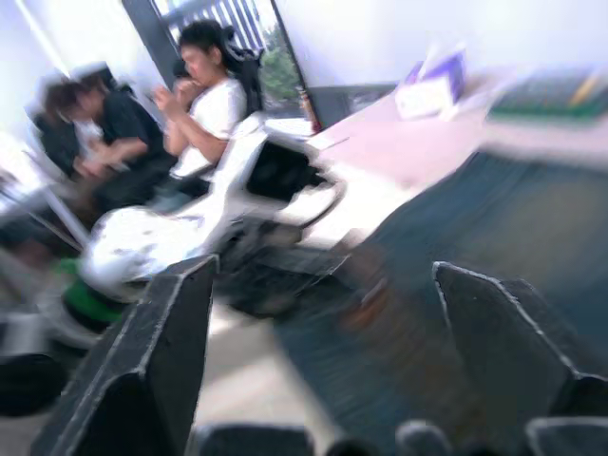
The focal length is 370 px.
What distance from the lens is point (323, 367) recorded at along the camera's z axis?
29.7cm

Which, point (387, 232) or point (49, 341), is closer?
point (49, 341)

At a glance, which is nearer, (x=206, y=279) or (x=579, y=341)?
(x=579, y=341)

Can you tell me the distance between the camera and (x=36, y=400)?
0.236m

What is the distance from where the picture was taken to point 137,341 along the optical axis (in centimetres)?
6.4

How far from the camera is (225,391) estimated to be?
0.318m

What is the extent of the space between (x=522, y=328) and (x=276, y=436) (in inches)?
1.96

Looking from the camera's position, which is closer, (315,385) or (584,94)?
(315,385)

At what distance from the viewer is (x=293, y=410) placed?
28.1 centimetres

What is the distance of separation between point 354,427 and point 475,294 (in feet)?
0.658

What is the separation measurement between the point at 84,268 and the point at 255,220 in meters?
0.141

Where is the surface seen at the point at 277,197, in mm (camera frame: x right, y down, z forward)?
(-16, -18, 220)

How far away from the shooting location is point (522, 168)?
16.79 inches

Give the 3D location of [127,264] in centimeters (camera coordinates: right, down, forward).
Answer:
(-12.2, 2.5, 25.4)

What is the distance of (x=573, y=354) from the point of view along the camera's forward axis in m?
0.062

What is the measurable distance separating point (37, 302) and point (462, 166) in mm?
470

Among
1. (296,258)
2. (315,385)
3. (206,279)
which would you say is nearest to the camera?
(206,279)

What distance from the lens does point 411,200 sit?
0.453m

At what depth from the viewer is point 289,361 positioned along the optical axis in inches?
12.56

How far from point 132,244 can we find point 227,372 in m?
0.153

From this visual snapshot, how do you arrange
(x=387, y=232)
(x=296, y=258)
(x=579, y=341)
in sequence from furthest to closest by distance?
1. (x=387, y=232)
2. (x=296, y=258)
3. (x=579, y=341)

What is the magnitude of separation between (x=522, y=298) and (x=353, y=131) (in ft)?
2.293

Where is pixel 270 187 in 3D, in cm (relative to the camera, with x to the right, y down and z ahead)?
(-2.0, -2.3, 21.6)
